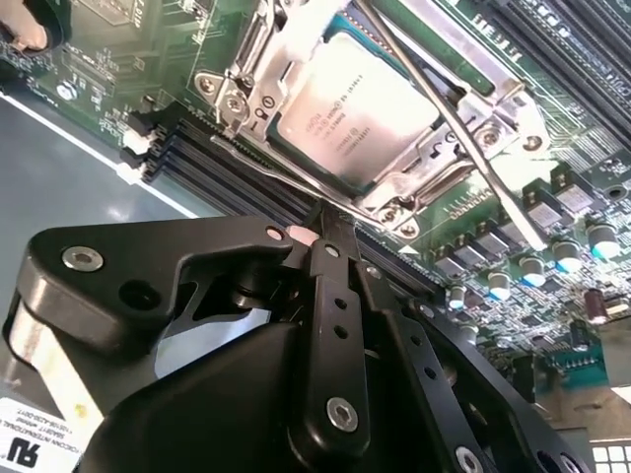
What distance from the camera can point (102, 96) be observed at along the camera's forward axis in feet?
0.520

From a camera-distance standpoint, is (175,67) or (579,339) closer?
(175,67)

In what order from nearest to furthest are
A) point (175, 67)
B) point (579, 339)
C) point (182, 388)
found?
point (182, 388), point (175, 67), point (579, 339)

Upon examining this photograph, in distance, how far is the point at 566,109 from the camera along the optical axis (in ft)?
0.354

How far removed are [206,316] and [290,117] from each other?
0.227 ft

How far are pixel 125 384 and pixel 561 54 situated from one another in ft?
0.403

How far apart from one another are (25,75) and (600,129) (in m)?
0.214

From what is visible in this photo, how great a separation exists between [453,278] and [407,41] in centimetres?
10.3

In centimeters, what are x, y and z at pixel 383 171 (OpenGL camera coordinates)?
(2.3, 2.2, -13.4)

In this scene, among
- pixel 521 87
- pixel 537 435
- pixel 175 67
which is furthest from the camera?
pixel 175 67

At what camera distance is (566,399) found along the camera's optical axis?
0.597 feet

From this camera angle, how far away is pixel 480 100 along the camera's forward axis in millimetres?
108

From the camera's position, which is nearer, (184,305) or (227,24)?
(184,305)

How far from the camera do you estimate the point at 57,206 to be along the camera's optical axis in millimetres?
157

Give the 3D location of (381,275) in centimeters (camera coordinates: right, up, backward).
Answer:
(2.1, -1.3, -12.6)

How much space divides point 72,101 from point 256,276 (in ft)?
0.412

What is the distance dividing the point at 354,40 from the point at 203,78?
0.192ft

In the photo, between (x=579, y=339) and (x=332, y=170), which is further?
(x=579, y=339)

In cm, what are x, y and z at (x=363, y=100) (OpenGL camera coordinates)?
(1.5, 4.1, -11.7)

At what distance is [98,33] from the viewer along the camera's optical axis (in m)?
0.137

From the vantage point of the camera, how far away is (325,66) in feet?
0.371

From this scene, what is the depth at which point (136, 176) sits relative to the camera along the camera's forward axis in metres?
0.163

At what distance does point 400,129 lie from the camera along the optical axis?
12.1cm
